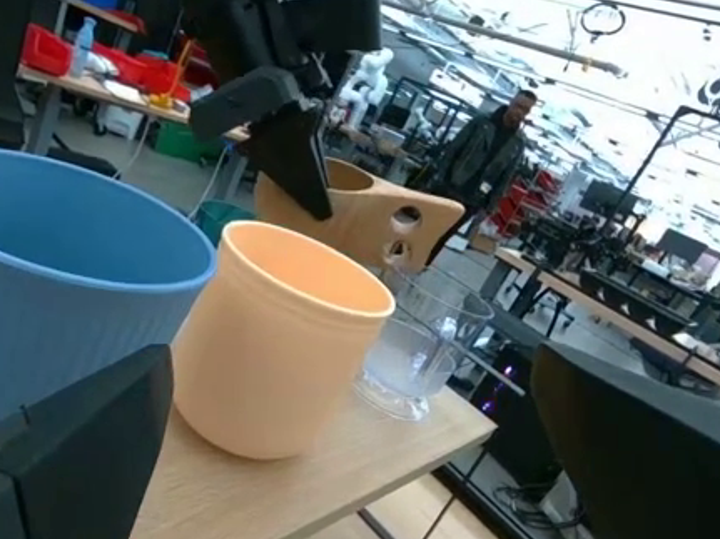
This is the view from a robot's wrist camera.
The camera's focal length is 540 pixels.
**Question:** Left of the end effector or right of it, where's the blue cup near (5, 342)? Return JSON.
**Answer:** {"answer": "left"}

**Question:** Along the gripper's pointing direction, how far is the fingertip plane from the blue cup near (5, 342)? (Unit: millimeters) Return JSON.
**Answer:** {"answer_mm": 7}

